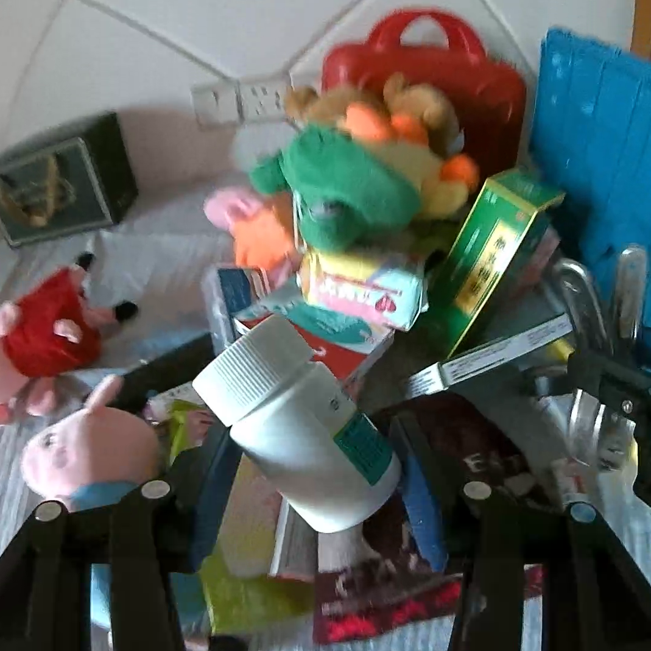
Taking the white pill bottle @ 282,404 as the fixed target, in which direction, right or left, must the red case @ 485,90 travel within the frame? left
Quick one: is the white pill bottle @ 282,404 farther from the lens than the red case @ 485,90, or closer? closer
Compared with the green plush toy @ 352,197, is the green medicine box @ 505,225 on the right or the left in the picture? right
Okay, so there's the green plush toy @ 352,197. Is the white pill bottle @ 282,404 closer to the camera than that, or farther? closer
